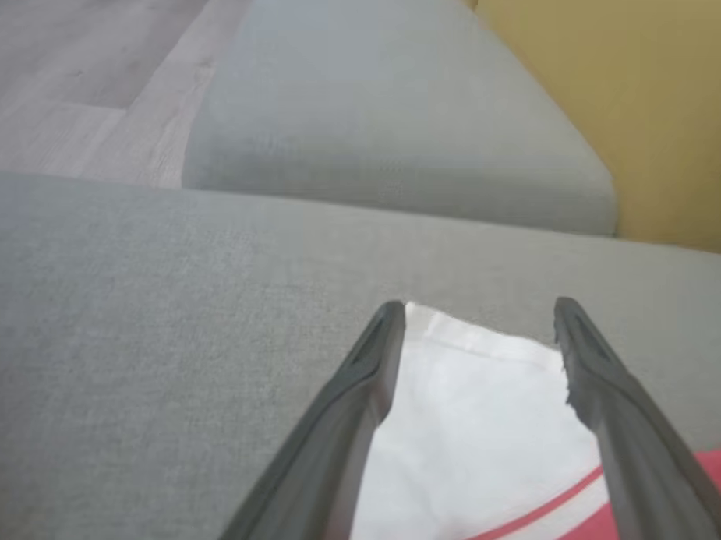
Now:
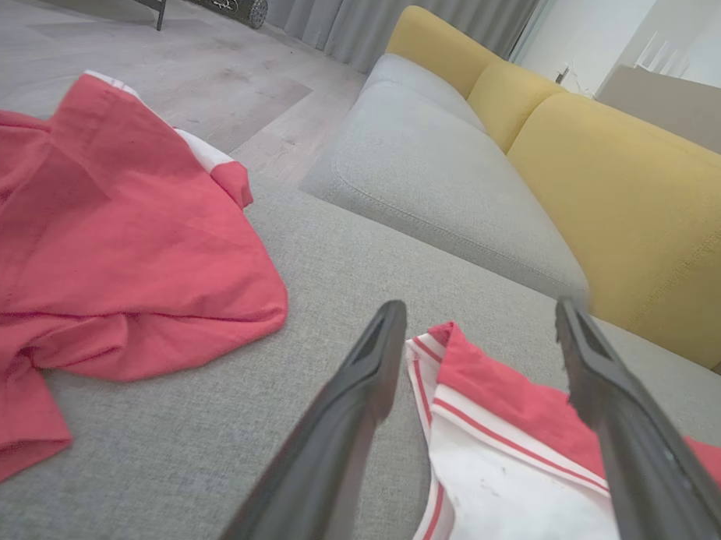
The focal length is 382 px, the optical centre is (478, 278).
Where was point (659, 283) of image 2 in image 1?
[708, 166]
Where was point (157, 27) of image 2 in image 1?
out of view
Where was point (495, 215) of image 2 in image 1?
[469, 119]
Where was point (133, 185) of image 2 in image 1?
out of view
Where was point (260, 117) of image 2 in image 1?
[160, 41]
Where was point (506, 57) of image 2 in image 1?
out of view
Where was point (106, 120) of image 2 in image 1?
out of view
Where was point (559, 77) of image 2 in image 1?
out of view
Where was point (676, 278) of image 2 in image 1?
out of view
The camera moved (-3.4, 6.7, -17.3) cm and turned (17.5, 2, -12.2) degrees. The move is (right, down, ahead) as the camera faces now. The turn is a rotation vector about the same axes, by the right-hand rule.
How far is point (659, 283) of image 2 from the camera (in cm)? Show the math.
In image 1: (708, 166)
Lens distortion: small
Without the rotation = (708, 166) rotated by (-17.5, -2, 12.2) degrees = (691, 333)
Parallax in y = 333 - 283 = 50 px
Pixels from centre = 333 - 278 = 55 px
Depth = (focal length · move down - pixels from centre · move ahead) / parallax = (382 · 6.7 - 55 · (-17.3)) / 50 = (2559.4 - (-951.5)) / 50 = 3510.9 / 50 = 70.2 cm
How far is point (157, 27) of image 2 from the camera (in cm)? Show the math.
In image 1: out of view, so can't triangulate
Estimated depth ≈ 158.6 cm
